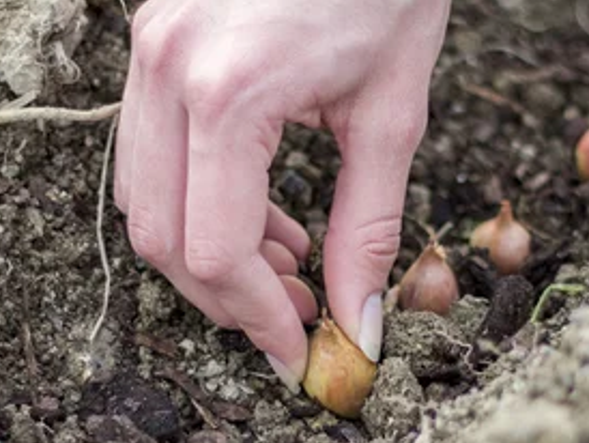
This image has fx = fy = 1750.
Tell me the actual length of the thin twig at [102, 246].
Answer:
The real-world length of the thin twig at [102, 246] comes to approximately 8 centimetres.
